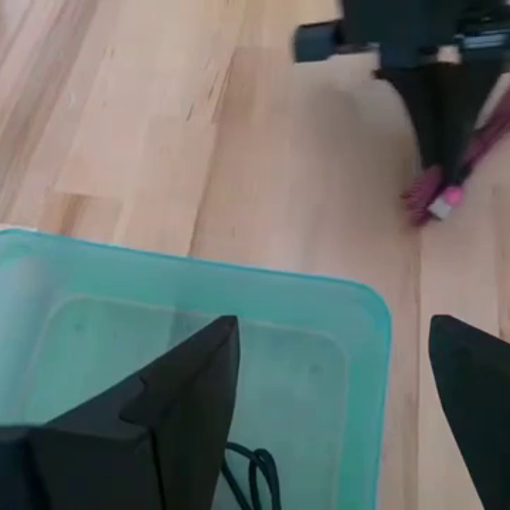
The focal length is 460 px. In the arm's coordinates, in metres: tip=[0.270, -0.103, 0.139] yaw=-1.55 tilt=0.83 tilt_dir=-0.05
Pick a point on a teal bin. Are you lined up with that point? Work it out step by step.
Teal bin: pixel (68, 309)
Where the gripper would land if it went straight down: (296, 424)
Offset right in the image ≈ -0.129 m
Offset up in the image ≈ 0.059 m
Image right, in the arm's axes = (cos(yaw), sin(yaw)) = (cos(-1.55), sin(-1.55)) = (0.021, -1.000)
Image up, in the arm's axes = (-sin(yaw), cos(yaw)) = (1.000, 0.021)
Move = offset right × image right + offset up × image up = -0.129 × (0.021, -1.000) + 0.059 × (1.000, 0.021) = (0.056, 0.130) m
Target = tip + move = (0.270, -0.103) + (0.056, 0.130) = (0.326, 0.027) m
Distance to move = √(0.056² + 0.130²) = 0.142 m
Lined up (within 0.02 m)? 0.142 ≥ 0.02, so no
